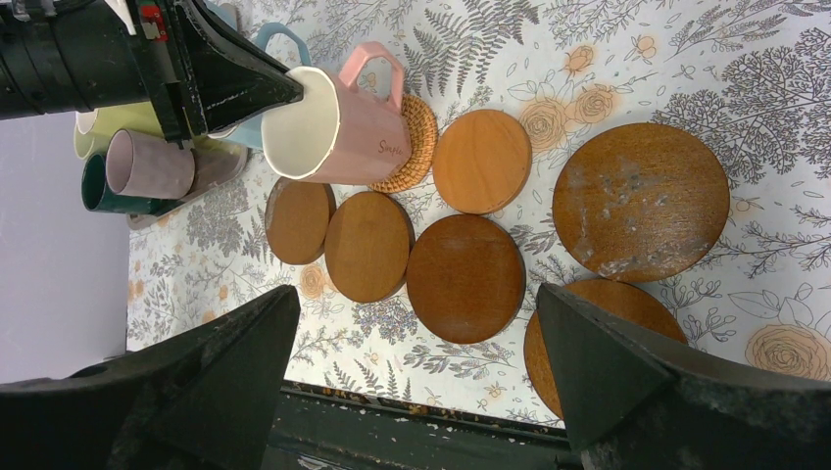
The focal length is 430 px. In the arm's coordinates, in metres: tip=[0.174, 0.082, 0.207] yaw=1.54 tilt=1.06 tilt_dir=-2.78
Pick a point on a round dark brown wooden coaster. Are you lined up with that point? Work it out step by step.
Round dark brown wooden coaster: pixel (465, 269)
Where the gripper would land if it went straight down: (573, 277)
Error right in the picture ≈ -0.085 m
Error up in the picture ≈ 0.006 m
Picture right, in the arm's axes = (cos(yaw), sin(yaw)) = (cos(1.54), sin(1.54)) = (0.031, 1.000)
Picture up, in the arm's axes = (-sin(yaw), cos(yaw)) = (-1.000, 0.031)
Move = error right · picture right + error up · picture up = -0.085 · (0.031, 1.000) + 0.006 · (-1.000, 0.031) = (-0.009, -0.085) m
Target = tip + move = (0.174, 0.082) + (-0.009, -0.085) = (0.165, -0.003) m
Length of the move = √((-0.009)² + (-0.085)²) = 0.085 m
Lined up (within 0.02 m)? 0.085 ≥ 0.02, so no
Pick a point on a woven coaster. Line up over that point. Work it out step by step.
Woven coaster: pixel (419, 117)
Where the gripper would land if it went straight down: (573, 277)
Error right in the picture ≈ -0.134 m
Error up in the picture ≈ 0.149 m
Picture right, in the arm's axes = (cos(yaw), sin(yaw)) = (cos(1.54), sin(1.54)) = (0.031, 1.000)
Picture up, in the arm's axes = (-sin(yaw), cos(yaw)) = (-1.000, 0.031)
Move = error right · picture right + error up · picture up = -0.134 · (0.031, 1.000) + 0.149 · (-1.000, 0.031) = (-0.153, -0.129) m
Target = tip + move = (0.174, 0.082) + (-0.153, -0.129) = (0.021, -0.047) m
Length of the move = √((-0.153)² + (-0.129)²) = 0.200 m
Lined up already (within 0.02 m)? 0.200 ≥ 0.02, so no
